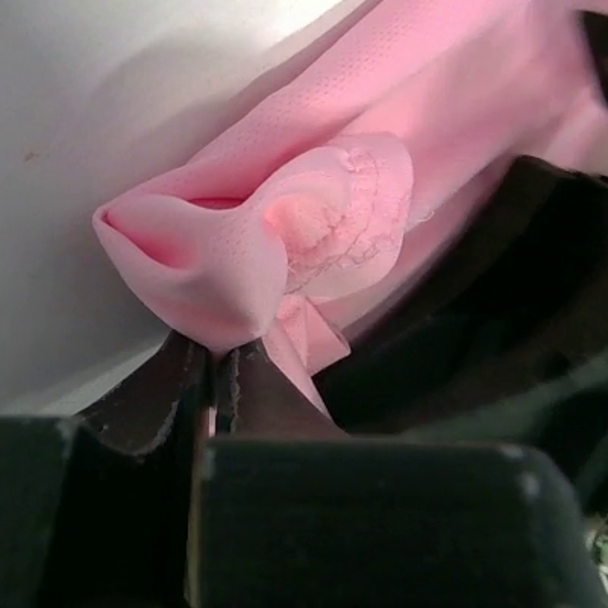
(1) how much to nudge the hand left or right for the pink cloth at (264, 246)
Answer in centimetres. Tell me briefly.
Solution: 1.0 centimeters right or so.
